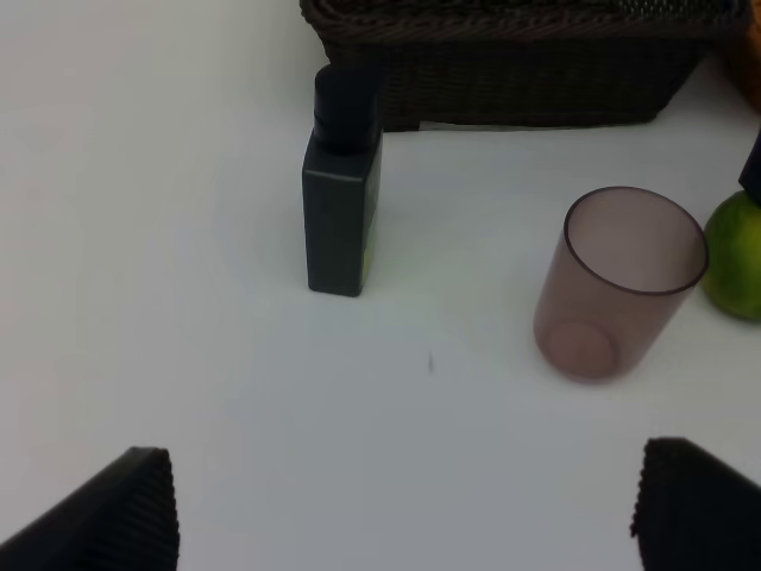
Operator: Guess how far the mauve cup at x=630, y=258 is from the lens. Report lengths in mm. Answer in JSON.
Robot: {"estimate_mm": 399}
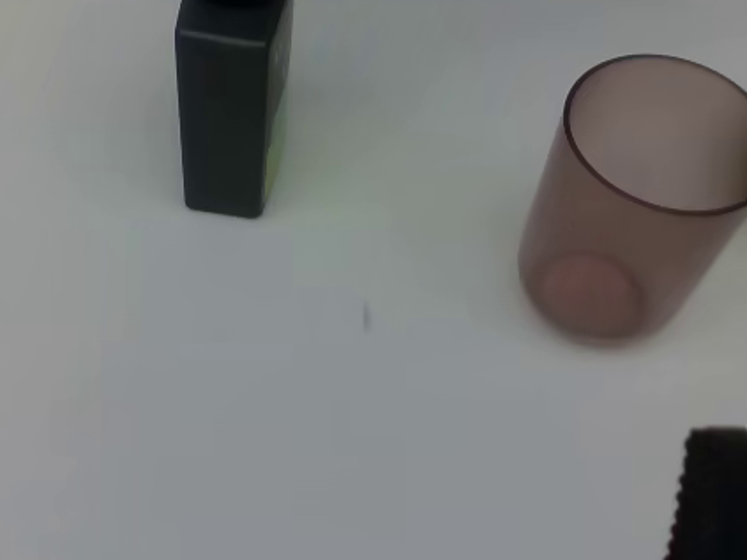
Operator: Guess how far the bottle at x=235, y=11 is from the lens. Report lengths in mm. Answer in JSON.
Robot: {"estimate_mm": 369}
